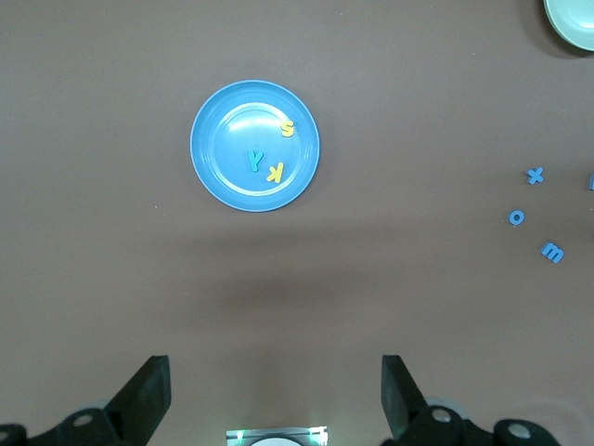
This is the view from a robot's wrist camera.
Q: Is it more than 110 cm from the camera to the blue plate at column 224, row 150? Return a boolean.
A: false
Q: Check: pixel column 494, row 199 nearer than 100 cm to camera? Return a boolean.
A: true
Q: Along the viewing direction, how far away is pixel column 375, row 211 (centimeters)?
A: 60.4 cm or so.
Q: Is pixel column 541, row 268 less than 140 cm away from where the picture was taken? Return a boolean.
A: true
